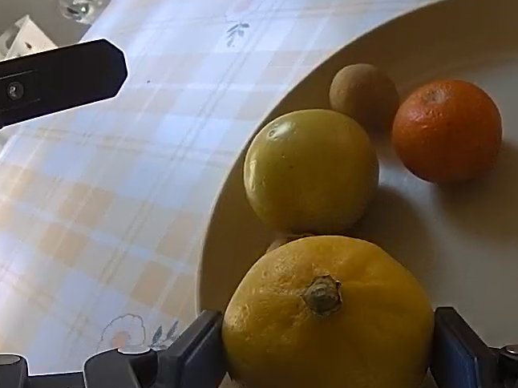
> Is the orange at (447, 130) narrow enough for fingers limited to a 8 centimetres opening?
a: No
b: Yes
b
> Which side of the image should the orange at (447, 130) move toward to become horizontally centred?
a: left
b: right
a
